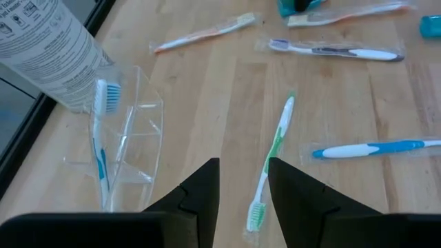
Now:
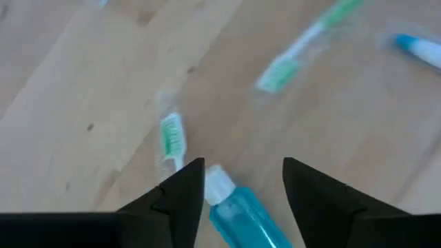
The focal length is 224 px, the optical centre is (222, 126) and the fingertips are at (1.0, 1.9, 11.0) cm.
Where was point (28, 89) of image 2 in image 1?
out of view
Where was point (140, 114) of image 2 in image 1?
out of view
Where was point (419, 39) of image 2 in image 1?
[324, 149]
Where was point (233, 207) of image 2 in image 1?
out of view
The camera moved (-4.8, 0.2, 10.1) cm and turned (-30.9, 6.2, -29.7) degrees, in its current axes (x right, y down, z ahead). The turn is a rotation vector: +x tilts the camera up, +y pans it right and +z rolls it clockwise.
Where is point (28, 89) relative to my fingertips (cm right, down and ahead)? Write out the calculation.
In image 1: out of view, so can't triangulate
Depth by eye ≈ 15.8 cm
Right of the camera ≈ -13.9 cm
Down from the camera ≈ -2.6 cm
From the fingertips = (right, down, depth) - fingertips = (-13.9, -2.6, 15.8) - (1.0, 1.9, 11.0) = (-14.9, -4.5, 4.8) cm
Would the fingertips close on that exact spot? no
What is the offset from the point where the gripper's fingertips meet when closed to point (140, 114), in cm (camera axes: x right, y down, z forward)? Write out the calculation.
In image 1: out of view, so can't triangulate
Depth by eye ≈ 16.3 cm
Right of the camera = (x - centre x) * depth / focal length = (140 - 222) * 16.3 / 224 = -6.0 cm
Down from the camera = (y - centre y) * depth / focal length = (114 - 126) * 16.3 / 224 = -0.9 cm
From the fingertips = (right, down, depth) - fingertips = (-6.0, -0.9, 16.3) - (1.0, 1.9, 11.0) = (-7.0, -2.8, 5.3) cm
Would the fingertips close on that exact spot? no
